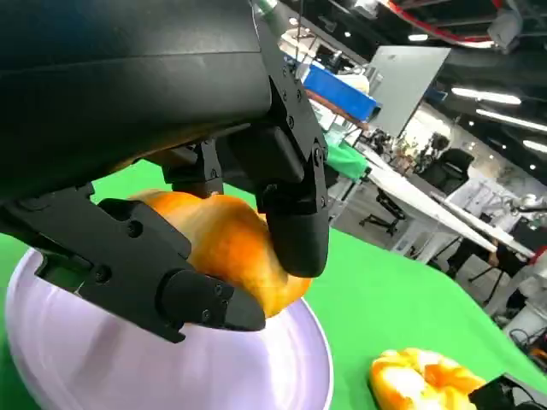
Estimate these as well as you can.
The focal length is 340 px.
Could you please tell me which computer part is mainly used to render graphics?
The graphics card (GPU)
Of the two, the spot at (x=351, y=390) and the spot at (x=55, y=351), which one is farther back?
The spot at (x=351, y=390).
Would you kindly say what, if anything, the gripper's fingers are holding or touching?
A shiny orange-brown bread roll
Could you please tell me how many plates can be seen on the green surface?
One plate
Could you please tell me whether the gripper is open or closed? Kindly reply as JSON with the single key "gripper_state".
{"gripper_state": "closed"}
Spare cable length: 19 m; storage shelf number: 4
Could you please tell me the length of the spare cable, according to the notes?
19 m
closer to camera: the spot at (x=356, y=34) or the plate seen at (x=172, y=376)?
The plate seen at (x=172, y=376).
